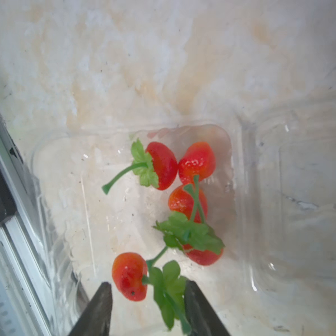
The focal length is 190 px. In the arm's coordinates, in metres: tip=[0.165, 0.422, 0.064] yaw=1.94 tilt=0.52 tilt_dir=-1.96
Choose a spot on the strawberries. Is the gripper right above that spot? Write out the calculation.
Strawberries: at (162, 165)
Spot straight below the gripper: (153, 277)
Gap right in the picture ~ -0.003 m
Gap up in the picture ~ 0.054 m
Picture right, in the arm's axes = (cos(yaw), sin(yaw)) = (cos(1.94), sin(1.94)) = (-0.361, 0.933)
Picture up, in the arm's axes = (-sin(yaw), cos(yaw)) = (-0.933, -0.361)
Move = gap right * picture right + gap up * picture up = -0.003 * (-0.361, 0.933) + 0.054 * (-0.933, -0.361) = (-0.049, -0.022) m
Goal = tip + move = (0.165, 0.422) + (-0.049, -0.022) = (0.116, 0.400) m
Length of the move = sqrt((-0.049)**2 + (-0.022)**2) = 0.054 m
Lined up (within 0.02 m)? 0.054 >= 0.02, so no
